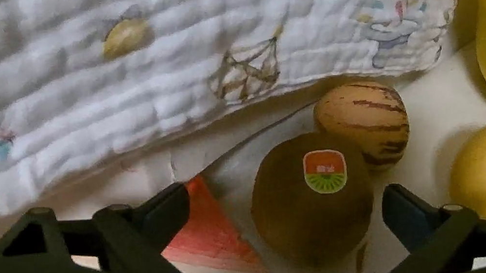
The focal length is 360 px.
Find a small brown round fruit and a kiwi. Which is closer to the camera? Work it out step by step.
Small brown round fruit: at (364, 111), depth ≈ 18.2 cm
Kiwi: at (313, 197), depth ≈ 14.1 cm
Depths: 14.1 < 18.2
Closer to the camera: kiwi
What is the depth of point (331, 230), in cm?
14.0
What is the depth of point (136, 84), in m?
0.110
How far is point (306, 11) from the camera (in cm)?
13.9
